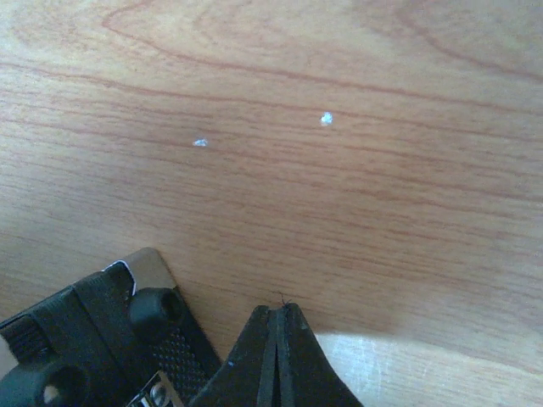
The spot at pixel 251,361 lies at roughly 60 millimeters from the camera.
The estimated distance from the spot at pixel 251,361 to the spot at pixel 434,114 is 65 millimeters.
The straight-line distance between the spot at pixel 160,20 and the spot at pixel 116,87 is 23 millimeters.
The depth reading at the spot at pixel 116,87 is 96 millimeters.
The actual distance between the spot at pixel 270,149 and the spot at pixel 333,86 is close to 22 millimeters.
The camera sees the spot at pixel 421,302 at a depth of 84 millimeters.
